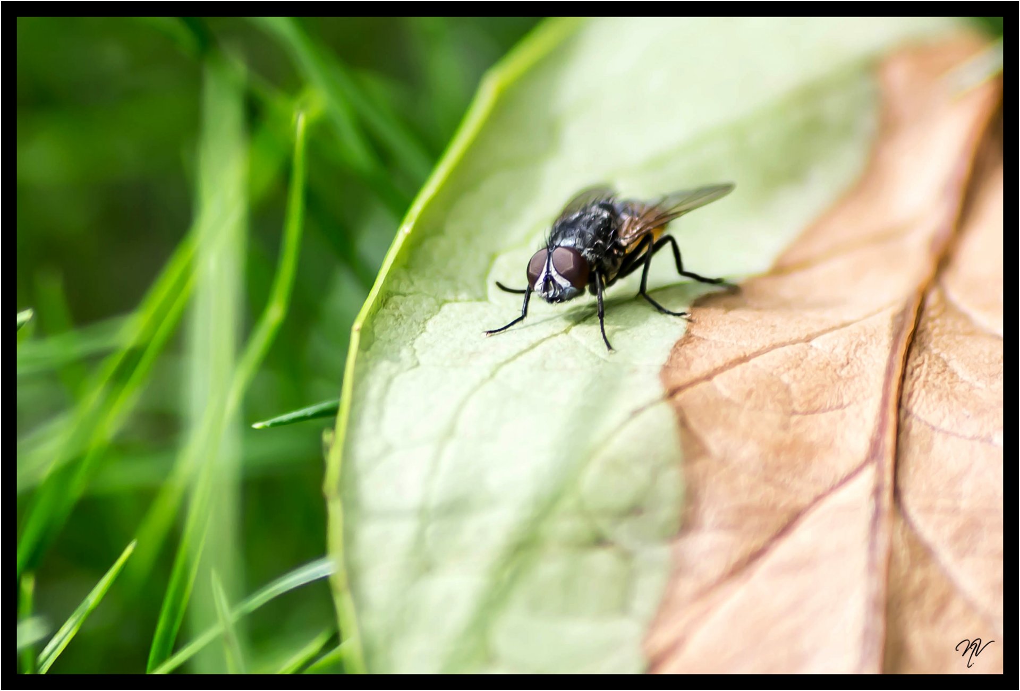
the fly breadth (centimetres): 0.6
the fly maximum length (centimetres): 1.2
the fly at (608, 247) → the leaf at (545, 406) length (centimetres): 1.3
